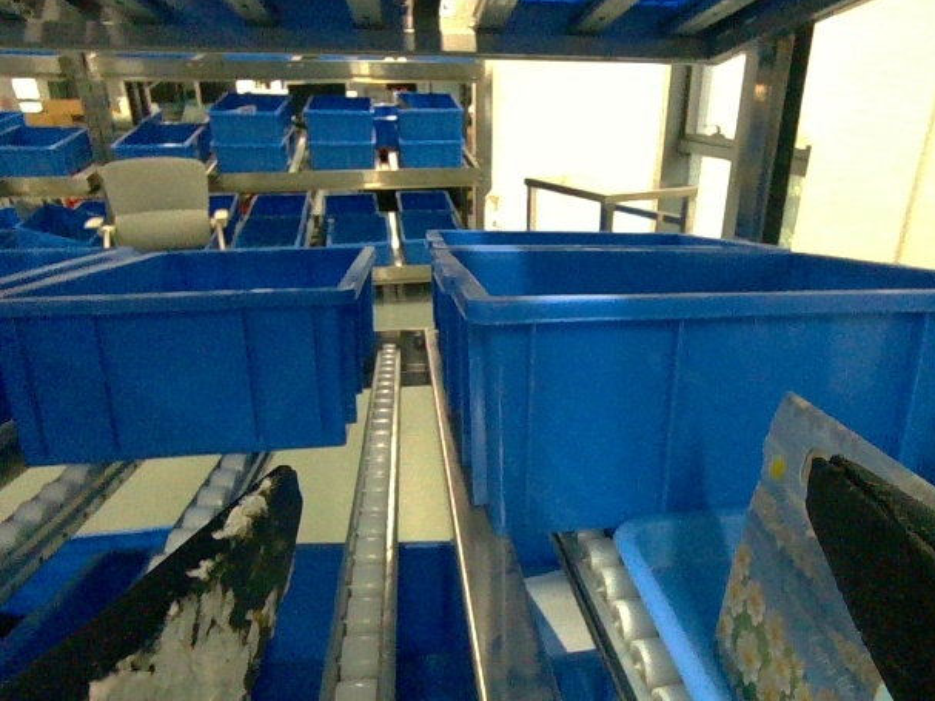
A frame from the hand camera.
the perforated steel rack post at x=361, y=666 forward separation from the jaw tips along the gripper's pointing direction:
13 cm
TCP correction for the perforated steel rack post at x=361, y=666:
left: 9 cm, down: 27 cm
